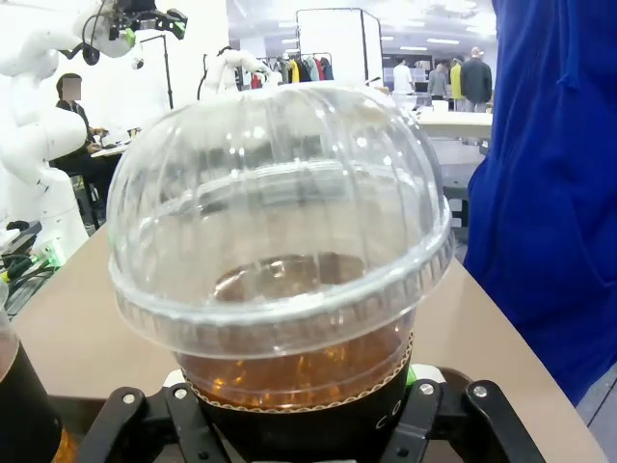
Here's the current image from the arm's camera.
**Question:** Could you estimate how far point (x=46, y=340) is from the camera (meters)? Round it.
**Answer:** 0.31 meters.

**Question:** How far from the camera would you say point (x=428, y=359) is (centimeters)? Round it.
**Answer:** 27 centimeters.

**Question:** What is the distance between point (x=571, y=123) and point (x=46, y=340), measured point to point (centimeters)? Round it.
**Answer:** 62 centimeters.

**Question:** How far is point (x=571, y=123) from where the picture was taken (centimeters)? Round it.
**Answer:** 28 centimeters.

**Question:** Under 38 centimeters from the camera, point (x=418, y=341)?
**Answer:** Yep.

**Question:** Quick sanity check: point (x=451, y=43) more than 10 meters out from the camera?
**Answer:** Nope.

